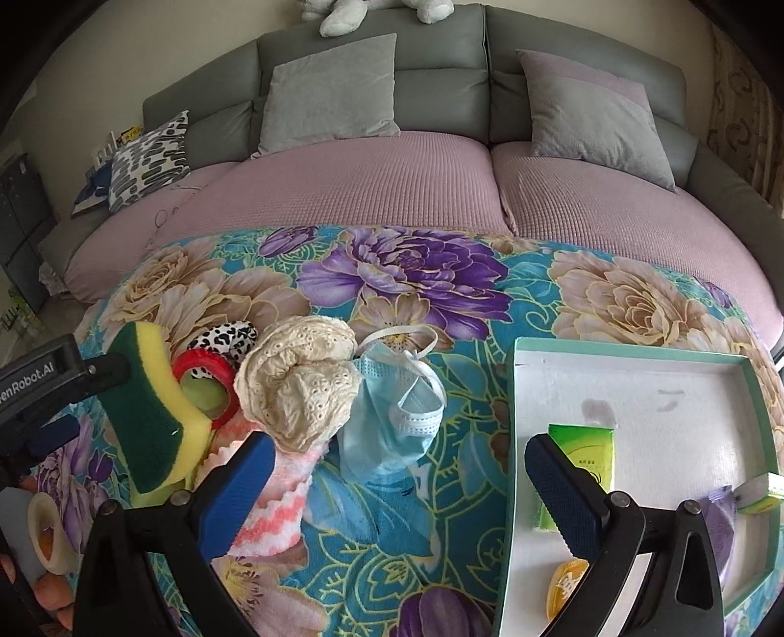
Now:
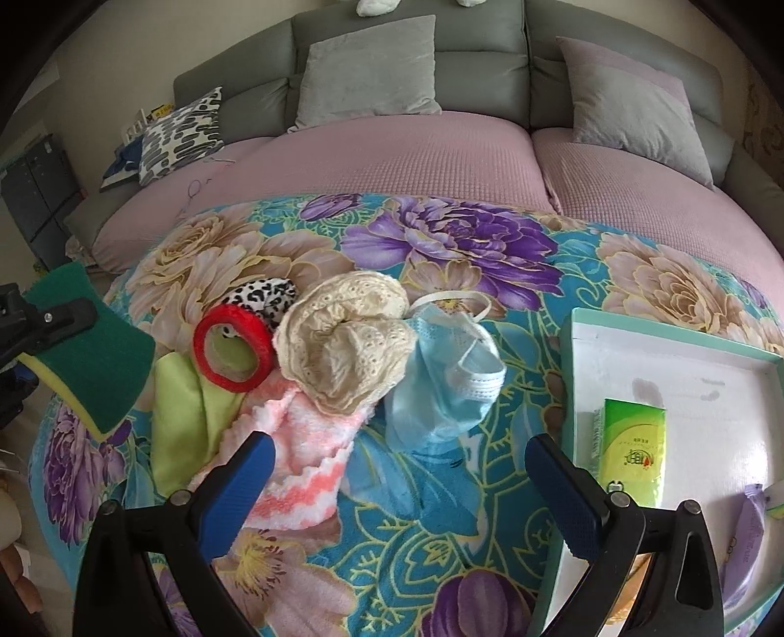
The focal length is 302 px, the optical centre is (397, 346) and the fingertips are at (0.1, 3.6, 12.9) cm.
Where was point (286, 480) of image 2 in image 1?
[254, 513]
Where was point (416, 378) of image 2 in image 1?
[365, 415]
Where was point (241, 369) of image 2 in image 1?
[210, 409]
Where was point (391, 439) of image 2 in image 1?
[345, 472]
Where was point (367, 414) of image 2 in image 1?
[322, 451]
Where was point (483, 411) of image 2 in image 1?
[425, 445]
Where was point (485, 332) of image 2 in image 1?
[427, 369]
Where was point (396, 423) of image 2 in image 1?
[347, 458]
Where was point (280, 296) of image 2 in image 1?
[243, 339]
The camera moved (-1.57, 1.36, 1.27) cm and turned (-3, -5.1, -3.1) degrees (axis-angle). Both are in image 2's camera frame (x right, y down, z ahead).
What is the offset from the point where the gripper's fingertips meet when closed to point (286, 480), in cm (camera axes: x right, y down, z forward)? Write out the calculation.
Same point in image 1: (254, 513)
Lens distortion: too large to triangulate
Estimated depth ≈ 12.9 cm
Right of the camera ≈ -5.4 cm
Down from the camera ≈ 6.5 cm
Offset = (right, down, depth) - fingertips = (-5.4, 6.5, 12.9) - (0.1, 3.6, 12.9) = (-5.5, 2.9, 0.0) cm
Between the fingers? no
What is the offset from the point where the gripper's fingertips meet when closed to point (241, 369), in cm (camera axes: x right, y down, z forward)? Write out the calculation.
Same point in image 1: (210, 409)
Lens distortion: too large to triangulate
Estimated depth ≈ 17.9 cm
Right of the camera ≈ -10.2 cm
Down from the camera ≈ 1.5 cm
Offset = (right, down, depth) - fingertips = (-10.2, 1.5, 17.9) - (0.1, 3.6, 12.9) = (-10.3, -2.1, 5.0) cm
Between the fingers? no
